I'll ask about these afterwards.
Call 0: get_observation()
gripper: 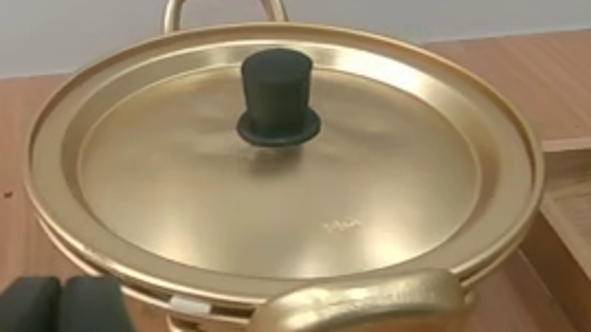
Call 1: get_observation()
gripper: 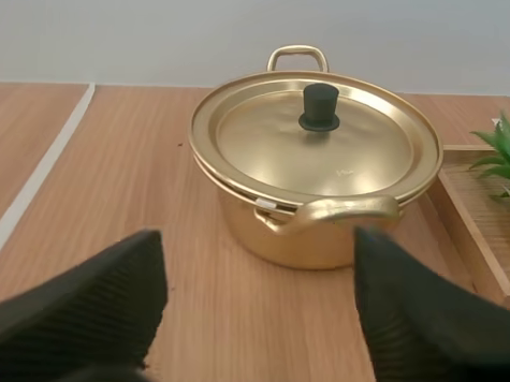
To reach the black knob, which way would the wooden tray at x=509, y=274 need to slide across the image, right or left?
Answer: left
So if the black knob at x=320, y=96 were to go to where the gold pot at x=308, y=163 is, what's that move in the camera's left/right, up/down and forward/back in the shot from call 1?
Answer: 8 mm to the left / 43 mm down / 14 mm back
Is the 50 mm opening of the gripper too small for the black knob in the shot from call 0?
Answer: nope
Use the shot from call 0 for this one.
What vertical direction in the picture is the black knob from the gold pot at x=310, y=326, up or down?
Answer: up
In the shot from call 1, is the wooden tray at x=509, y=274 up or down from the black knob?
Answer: down
